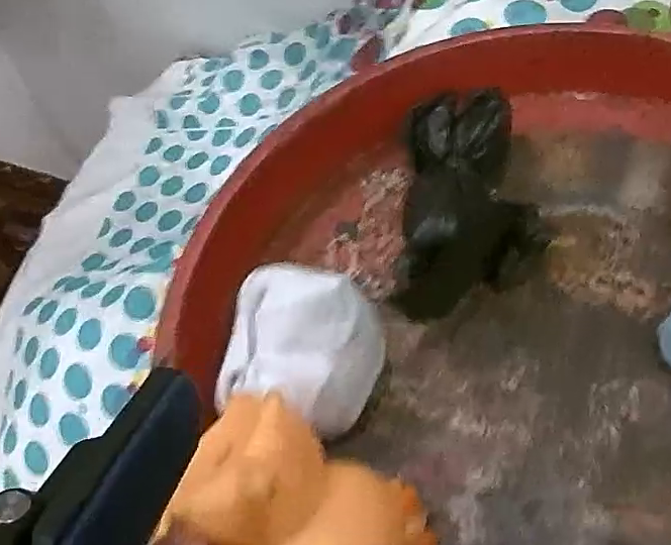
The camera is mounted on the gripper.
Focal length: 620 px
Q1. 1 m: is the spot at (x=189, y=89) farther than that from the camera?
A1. Nope

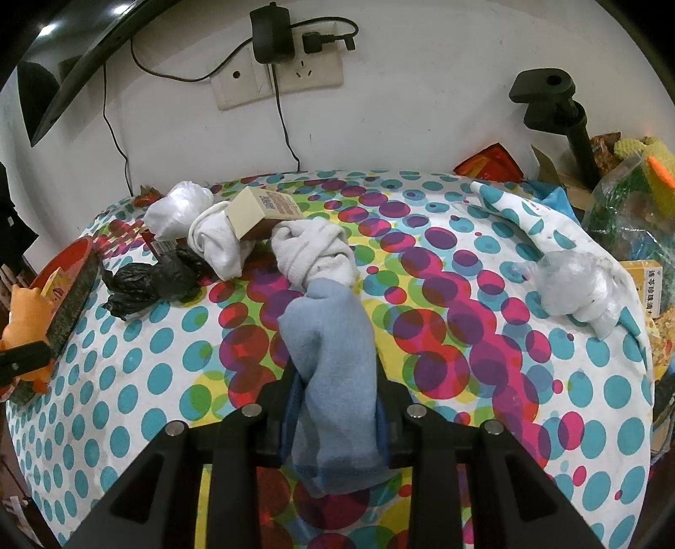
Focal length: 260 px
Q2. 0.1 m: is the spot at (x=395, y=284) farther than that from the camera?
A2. Yep

